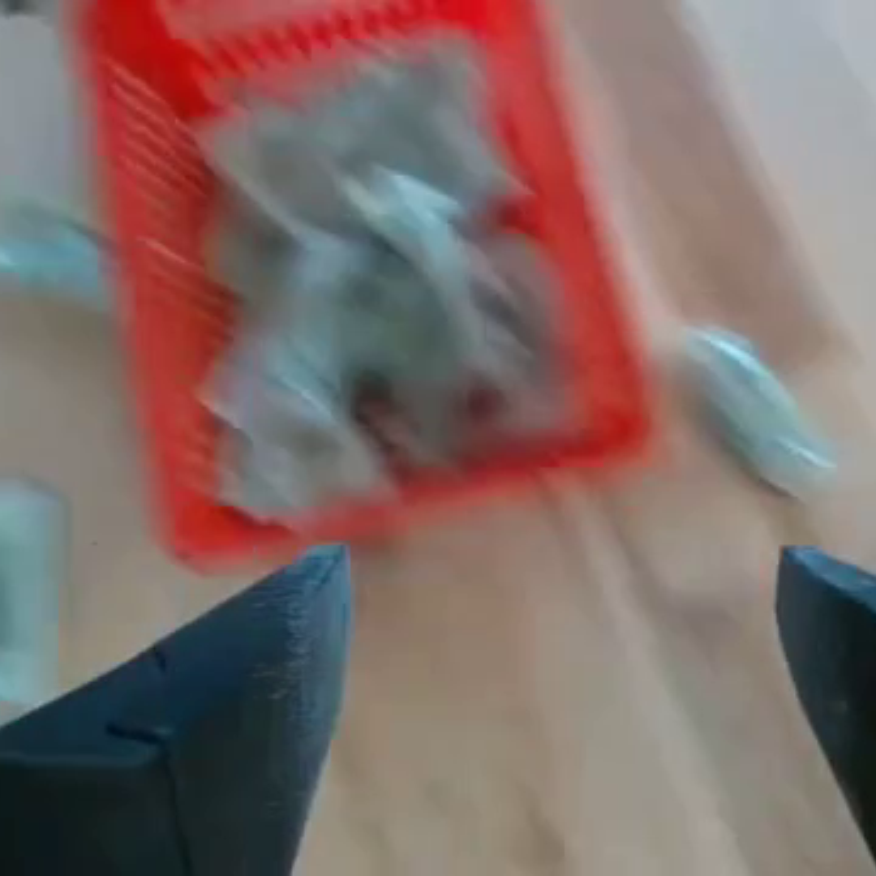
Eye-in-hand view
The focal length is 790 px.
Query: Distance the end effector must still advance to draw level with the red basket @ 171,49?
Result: ~5.8 in
